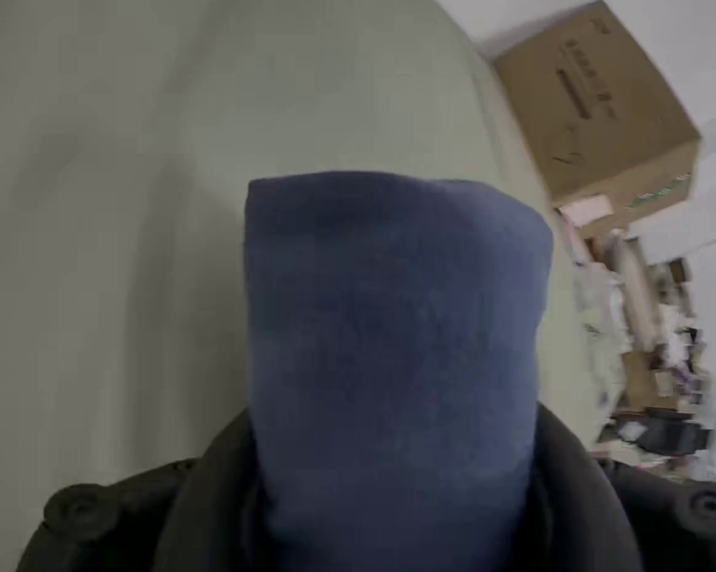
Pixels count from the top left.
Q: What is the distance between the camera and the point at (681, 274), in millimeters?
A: Approx. 2246 mm
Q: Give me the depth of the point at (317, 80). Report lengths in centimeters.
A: Approx. 27.0 cm
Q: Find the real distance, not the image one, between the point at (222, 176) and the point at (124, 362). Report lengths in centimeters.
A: Approx. 11.4 cm
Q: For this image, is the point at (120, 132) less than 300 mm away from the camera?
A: Yes
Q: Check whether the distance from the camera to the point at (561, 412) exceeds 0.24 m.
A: Yes
